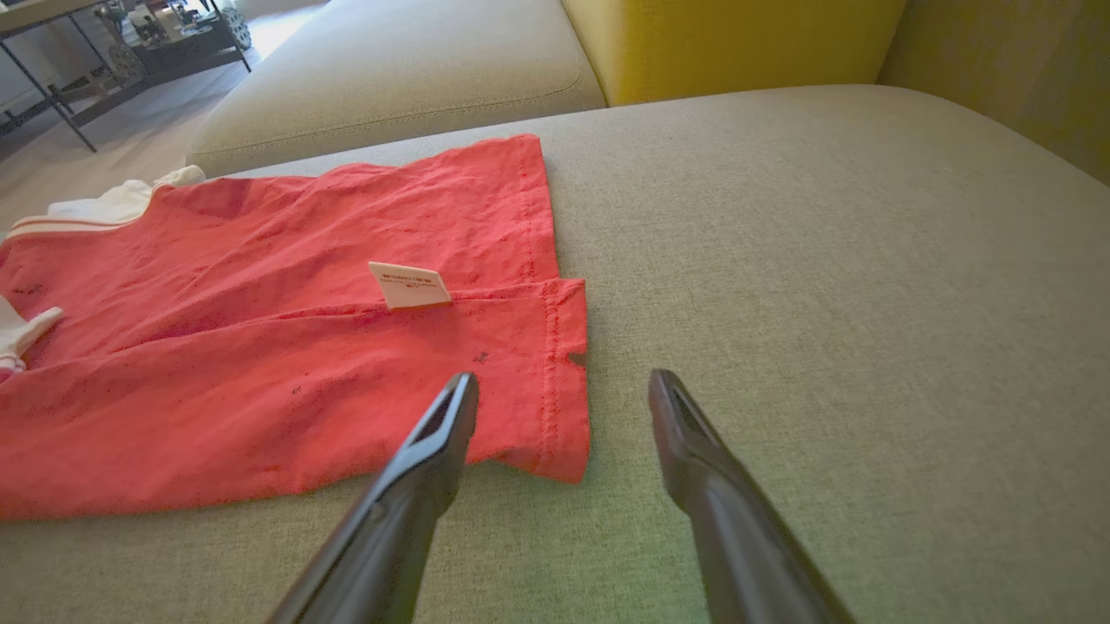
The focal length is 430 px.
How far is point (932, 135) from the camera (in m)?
0.27
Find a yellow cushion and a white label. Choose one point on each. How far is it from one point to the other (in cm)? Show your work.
Yellow cushion: pixel (738, 44), depth ≈ 44.8 cm
White label: pixel (408, 284), depth ≈ 18.2 cm
Gap in the image plane ≈ 39.3 cm
Depth gap = 44.8 - 18.2 = 26.6 cm
Total distance = √(gap in the image plane² + depth gap²) = √(39.3² + 26.6²) = 47.5 cm
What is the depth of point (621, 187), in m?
0.26
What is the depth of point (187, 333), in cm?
19.6
